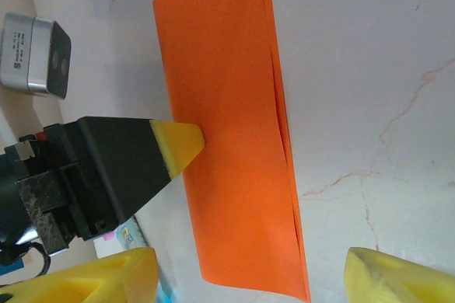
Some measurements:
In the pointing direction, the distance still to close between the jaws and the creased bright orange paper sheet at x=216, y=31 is 13.6 centimetres.
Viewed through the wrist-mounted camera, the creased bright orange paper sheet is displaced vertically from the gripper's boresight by 5.5 centimetres up.
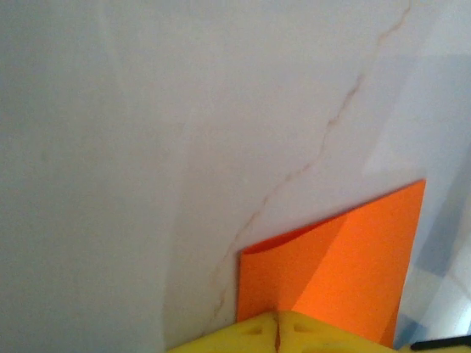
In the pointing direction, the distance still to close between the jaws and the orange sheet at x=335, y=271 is 1.8 centimetres.
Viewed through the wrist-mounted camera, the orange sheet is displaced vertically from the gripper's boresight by 0.6 centimetres up.
